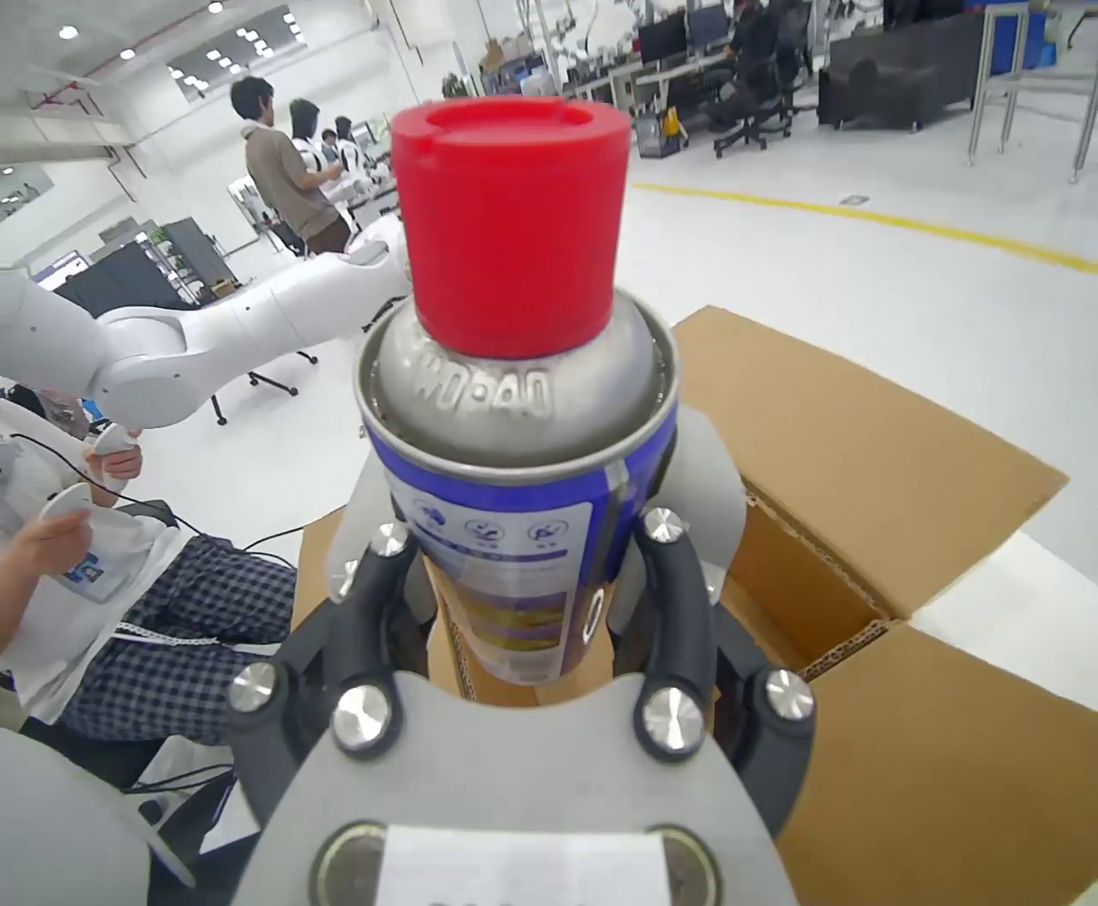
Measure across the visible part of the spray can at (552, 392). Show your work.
Actual span ≈ 5.8 cm
Edges: (358, 369), (675, 408)
Span in the image = √((675 − 358)² + (408 − 369)²) = 319 px
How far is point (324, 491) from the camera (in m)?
1.704
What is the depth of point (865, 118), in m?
2.862
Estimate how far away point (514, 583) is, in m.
0.087
